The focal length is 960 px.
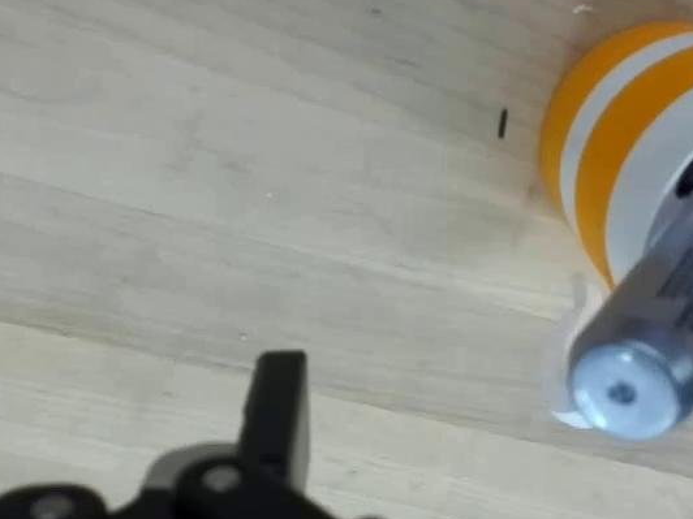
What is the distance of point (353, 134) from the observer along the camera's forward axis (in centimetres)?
25.7

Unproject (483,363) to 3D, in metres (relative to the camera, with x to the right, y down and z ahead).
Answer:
(0.042, 0.032, 0.289)

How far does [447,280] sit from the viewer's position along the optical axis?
277 mm

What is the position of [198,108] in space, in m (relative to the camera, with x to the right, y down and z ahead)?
(-0.038, -0.039, 0.251)

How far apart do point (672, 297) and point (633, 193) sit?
0.05 m

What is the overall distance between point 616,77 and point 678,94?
30mm

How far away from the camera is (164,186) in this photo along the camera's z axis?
25.8 cm

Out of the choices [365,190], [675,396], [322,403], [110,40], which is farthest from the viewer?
[322,403]

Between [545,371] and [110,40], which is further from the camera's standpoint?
[545,371]

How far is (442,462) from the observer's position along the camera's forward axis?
30.2cm

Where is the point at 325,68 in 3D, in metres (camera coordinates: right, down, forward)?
(-0.005, -0.050, 0.250)

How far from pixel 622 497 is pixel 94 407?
173mm

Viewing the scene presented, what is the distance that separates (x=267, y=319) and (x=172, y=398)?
1.49 inches

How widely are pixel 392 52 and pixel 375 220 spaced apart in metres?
0.05

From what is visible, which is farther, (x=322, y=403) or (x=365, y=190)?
(x=322, y=403)

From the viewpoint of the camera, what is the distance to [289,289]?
0.27m

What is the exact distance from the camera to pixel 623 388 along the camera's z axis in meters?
0.14

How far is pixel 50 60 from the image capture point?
24.3 centimetres

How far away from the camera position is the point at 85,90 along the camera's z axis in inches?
9.71

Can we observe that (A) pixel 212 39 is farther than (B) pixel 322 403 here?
No

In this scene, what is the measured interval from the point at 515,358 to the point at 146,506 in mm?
188

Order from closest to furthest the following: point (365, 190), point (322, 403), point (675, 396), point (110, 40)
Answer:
point (675, 396) < point (110, 40) < point (365, 190) < point (322, 403)

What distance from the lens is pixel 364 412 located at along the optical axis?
292mm
